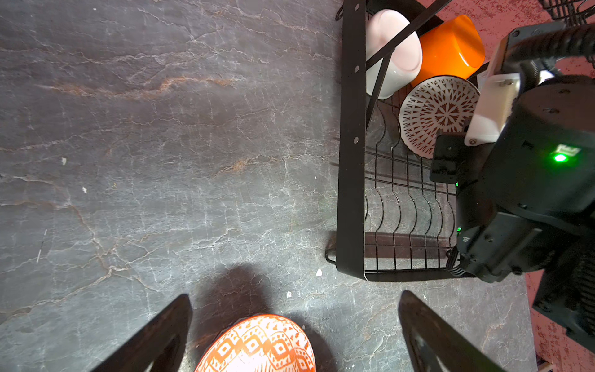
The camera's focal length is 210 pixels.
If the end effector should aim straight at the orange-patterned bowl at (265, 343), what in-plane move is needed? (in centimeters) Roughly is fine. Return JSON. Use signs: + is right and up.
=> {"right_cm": -3, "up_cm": -15}
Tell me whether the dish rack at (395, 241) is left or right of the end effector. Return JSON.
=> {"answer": "right"}
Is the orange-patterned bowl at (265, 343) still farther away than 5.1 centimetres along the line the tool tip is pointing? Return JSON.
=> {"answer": true}
